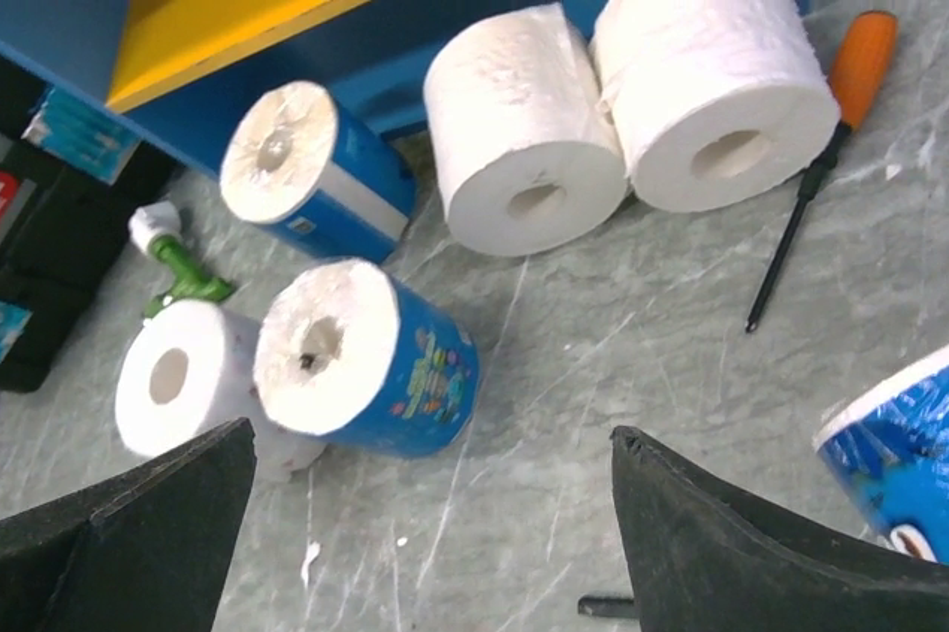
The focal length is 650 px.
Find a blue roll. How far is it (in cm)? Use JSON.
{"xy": [316, 178], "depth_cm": 42.8}
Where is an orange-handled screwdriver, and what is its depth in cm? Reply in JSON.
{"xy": [866, 53], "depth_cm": 34.7}
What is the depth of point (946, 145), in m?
0.337
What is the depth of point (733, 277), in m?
0.376
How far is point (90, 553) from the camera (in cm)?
8.5
